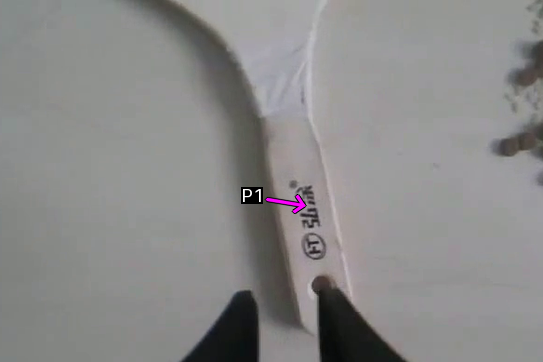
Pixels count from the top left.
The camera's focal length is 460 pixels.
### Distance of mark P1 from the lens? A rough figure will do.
19 centimeters

